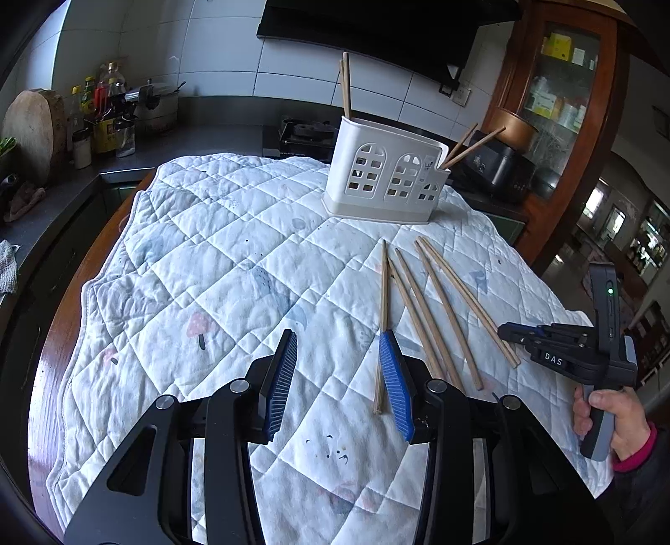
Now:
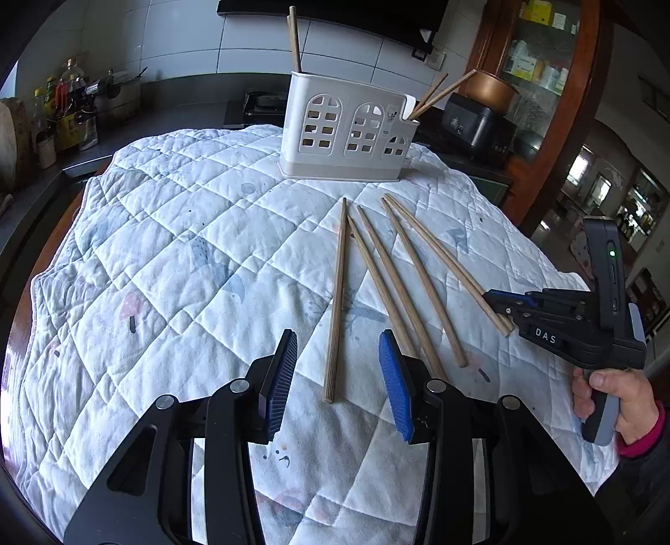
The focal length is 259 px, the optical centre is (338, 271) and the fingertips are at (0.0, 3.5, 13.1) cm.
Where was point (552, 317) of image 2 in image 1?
[559, 344]
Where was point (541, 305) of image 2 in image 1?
[550, 336]
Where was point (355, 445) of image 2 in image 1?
[397, 447]
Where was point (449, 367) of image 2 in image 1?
[468, 390]
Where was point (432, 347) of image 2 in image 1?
[456, 374]
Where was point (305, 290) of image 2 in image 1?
[357, 322]
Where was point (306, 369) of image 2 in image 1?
[359, 387]
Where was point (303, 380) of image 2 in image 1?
[357, 395]
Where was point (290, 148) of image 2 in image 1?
[337, 189]
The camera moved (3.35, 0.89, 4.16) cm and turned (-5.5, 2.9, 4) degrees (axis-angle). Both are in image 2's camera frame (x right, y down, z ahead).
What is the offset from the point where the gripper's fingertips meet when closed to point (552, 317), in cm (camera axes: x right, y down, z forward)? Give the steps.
Match in image 1: (559, 344)
Lens distortion: too large to triangulate
Estimated depth ≈ 15.3 cm
Right of the camera ≈ 17.4 cm
Down from the camera ≈ 3.7 cm
From the fingertips = (right, down, depth) - fingertips = (17.4, 3.7, 15.3) - (0.0, 3.5, 13.1) = (17.4, 0.2, 2.2) cm
Between the fingers? no
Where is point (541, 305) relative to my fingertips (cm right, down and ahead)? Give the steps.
Match in image 1: (550, 336)
Lens distortion: too large to triangulate
Estimated depth ≈ 20.1 cm
Right of the camera ≈ 20.7 cm
Down from the camera ≈ 3.5 cm
From the fingertips = (right, down, depth) - fingertips = (20.7, 3.5, 20.1) - (0.0, 3.5, 13.1) = (20.7, 0.0, 7.0) cm
Between the fingers? no
